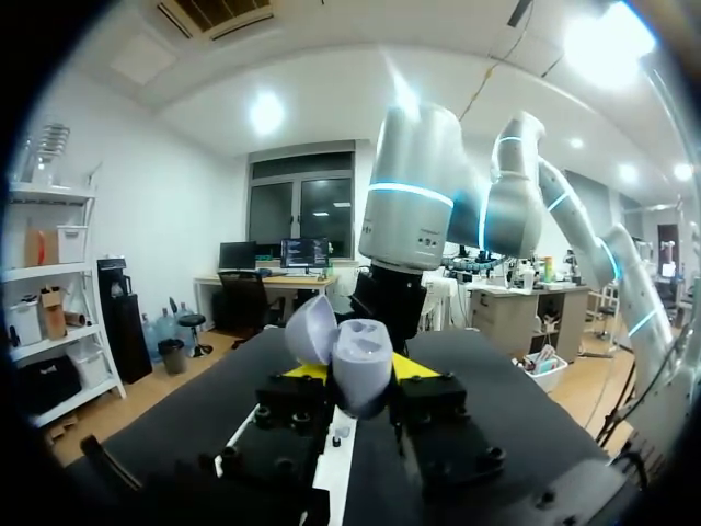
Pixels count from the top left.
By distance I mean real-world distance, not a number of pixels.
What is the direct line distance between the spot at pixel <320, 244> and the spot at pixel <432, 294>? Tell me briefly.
approx 166.5 cm
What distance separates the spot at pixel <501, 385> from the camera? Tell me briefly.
Approximately 33.4 cm.
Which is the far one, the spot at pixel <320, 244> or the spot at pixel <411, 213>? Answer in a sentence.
I think the spot at pixel <320, 244>.
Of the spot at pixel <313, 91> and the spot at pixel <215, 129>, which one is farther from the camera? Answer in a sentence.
It would be the spot at pixel <215, 129>.
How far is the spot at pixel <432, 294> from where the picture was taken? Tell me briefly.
119.2 cm from the camera.
